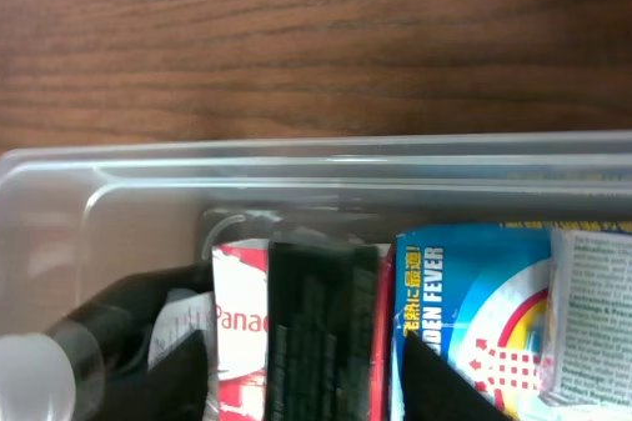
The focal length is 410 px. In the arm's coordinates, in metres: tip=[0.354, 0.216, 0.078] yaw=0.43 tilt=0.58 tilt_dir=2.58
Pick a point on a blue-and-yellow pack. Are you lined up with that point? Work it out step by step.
Blue-and-yellow pack: pixel (472, 266)
Where the gripper would land: (371, 303)
Offset right in the picture ~ 0.040 m
Offset up in the picture ~ 0.020 m
Picture right, in the arm's axes = (cos(yaw), sin(yaw)) = (cos(0.43), sin(0.43)) = (0.909, 0.417)
Picture up, in the arm's axes = (-sin(yaw), cos(yaw)) = (-0.417, 0.909)
Move = offset right * picture right + offset up * picture up = 0.040 * (0.909, 0.417) + 0.020 * (-0.417, 0.909) = (0.028, 0.035) m
Target = tip + move = (0.354, 0.216) + (0.028, 0.035) = (0.382, 0.251) m
Length of the move = sqrt(0.028**2 + 0.035**2) = 0.045 m
Lined up (within 0.02 m)? 0.045 >= 0.02, so no
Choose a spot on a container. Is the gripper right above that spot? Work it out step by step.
Container: pixel (91, 215)
Where the gripper would land: (371, 303)
Offset right in the picture ~ -0.089 m
Offset up in the picture ~ 0.036 m
Picture right, in the arm's axes = (cos(yaw), sin(yaw)) = (cos(0.43), sin(0.43)) = (0.909, 0.417)
Picture up, in the arm's axes = (-sin(yaw), cos(yaw)) = (-0.417, 0.909)
Move = offset right * picture right + offset up * picture up = -0.089 * (0.909, 0.417) + 0.036 * (-0.417, 0.909) = (-0.096, -0.004) m
Target = tip + move = (0.354, 0.216) + (-0.096, -0.004) = (0.258, 0.212) m
Length of the move = sqrt((-0.096)**2 + (-0.004)**2) = 0.096 m
Lined up (within 0.02 m)? 0.096 >= 0.02, so no
